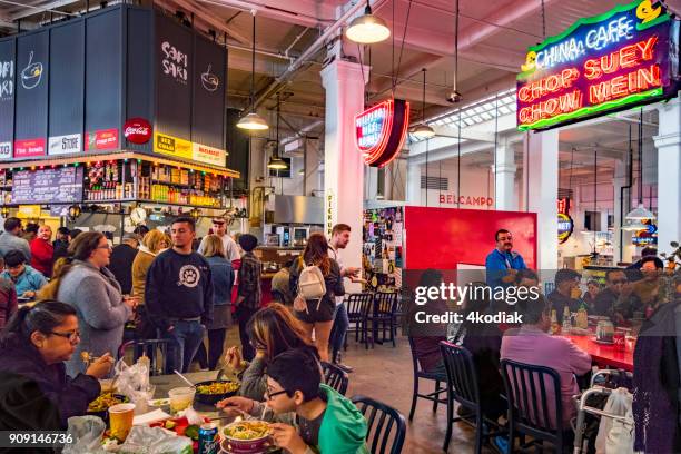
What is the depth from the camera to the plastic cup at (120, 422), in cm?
189.0
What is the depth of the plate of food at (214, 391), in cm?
228.9
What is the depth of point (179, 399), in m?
2.209
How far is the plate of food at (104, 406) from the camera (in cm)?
208.4
